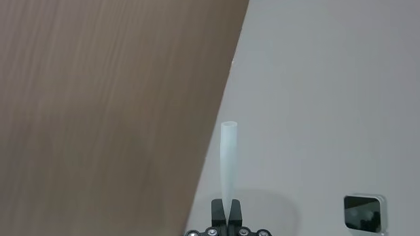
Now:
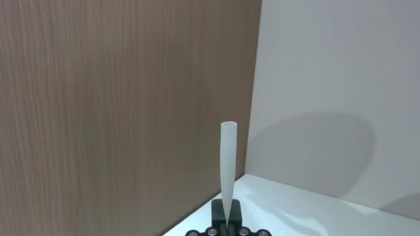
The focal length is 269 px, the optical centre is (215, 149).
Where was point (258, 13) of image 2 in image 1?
[219, 98]
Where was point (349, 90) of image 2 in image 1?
[283, 174]
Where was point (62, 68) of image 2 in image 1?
[35, 107]
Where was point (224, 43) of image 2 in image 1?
[184, 115]
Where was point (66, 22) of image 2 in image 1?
[50, 75]
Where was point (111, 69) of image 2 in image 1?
[77, 116]
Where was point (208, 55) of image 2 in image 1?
[168, 122]
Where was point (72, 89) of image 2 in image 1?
[37, 125]
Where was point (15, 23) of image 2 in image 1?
[8, 68]
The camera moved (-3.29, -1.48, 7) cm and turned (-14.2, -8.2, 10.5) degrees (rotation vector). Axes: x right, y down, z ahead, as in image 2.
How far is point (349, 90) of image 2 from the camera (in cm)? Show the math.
Match in image 1: (283, 174)
Lens distortion: small
Corrected for the turn = (283, 174) rotated by (14.2, 8.2, -10.5) degrees = (324, 89)
Parallax in x = 324 - 349 = -25 px
Pixels from centre = 324 - 215 = 109 px
Depth = (focal length · move right - pixels from centre · move ahead) / parallax = (269 · (-3.29) - 109 · 7) / (-25) = (-885.01 - 763) / (-25) = -1648.01 / (-25) = 65.9 cm
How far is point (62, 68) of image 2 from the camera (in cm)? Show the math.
Match in image 1: (35, 107)
Lens distortion: small
Corrected for the turn = (35, 107) rotated by (14.2, 8.2, -10.5) degrees = (68, 72)
Parallax in x = 68 - 62 = 6 px, too small to triangulate
Estimated depth ≈ 29.3 cm
